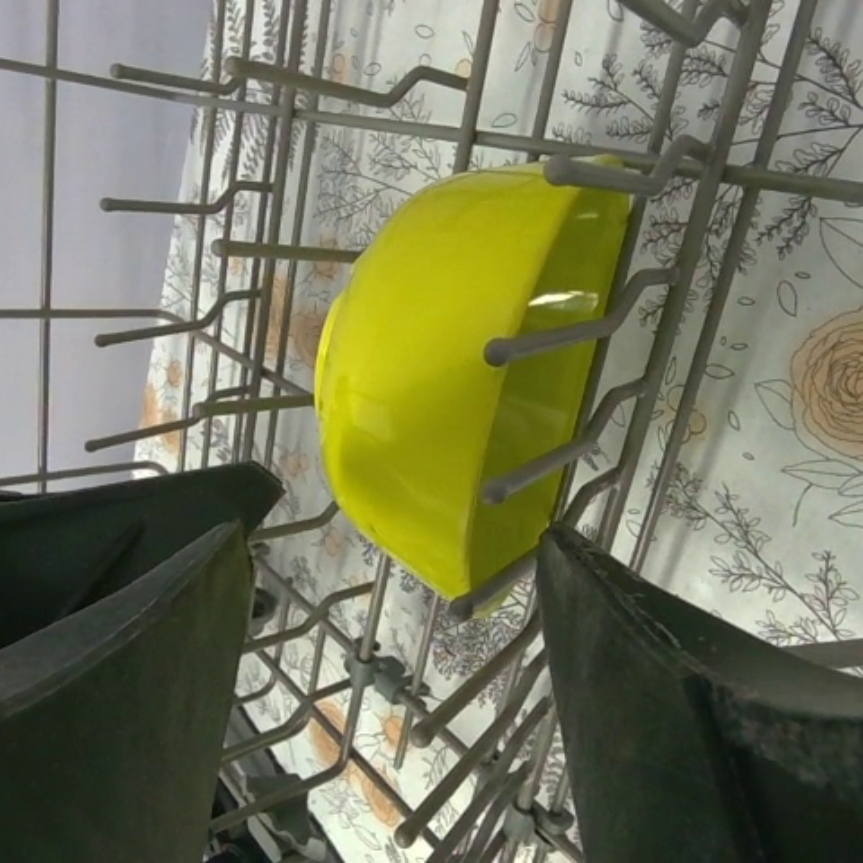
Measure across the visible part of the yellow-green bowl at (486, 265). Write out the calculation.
Actual size ≈ 8.7 cm
Edge pixels: (403, 564), (502, 168)
Apparent size = √((502 - 403)² + (564 - 168)²) = 408 px
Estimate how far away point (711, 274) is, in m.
0.224
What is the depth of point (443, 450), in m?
0.147
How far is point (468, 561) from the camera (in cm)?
15.8
